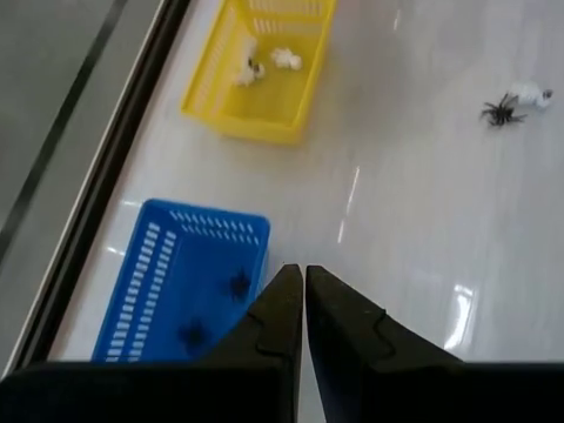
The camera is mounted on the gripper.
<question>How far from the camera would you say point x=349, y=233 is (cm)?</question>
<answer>33.1cm</answer>
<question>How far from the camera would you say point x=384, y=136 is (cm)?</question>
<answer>35.3cm</answer>
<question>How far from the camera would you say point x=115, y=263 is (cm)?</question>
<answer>36.9cm</answer>
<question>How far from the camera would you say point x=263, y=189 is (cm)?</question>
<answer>36.1cm</answer>
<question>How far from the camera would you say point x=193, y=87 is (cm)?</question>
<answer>35.0cm</answer>
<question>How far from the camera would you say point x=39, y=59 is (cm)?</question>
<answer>179.3cm</answer>
